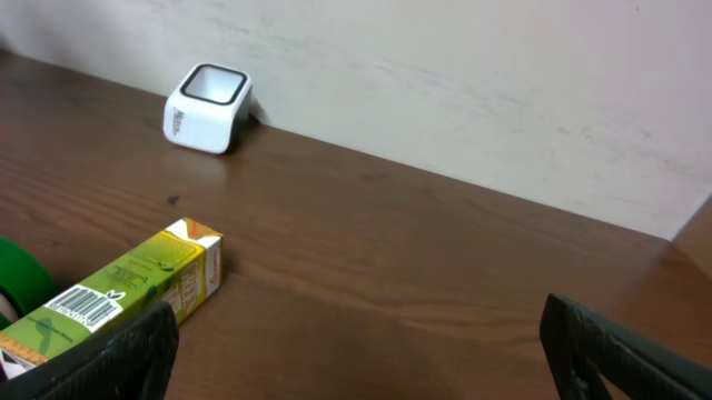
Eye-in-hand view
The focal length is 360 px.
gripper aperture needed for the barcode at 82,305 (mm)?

approx. 18 mm

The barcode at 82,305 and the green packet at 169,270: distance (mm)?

approx. 48 mm

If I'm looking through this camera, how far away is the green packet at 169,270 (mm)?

approx. 230 mm

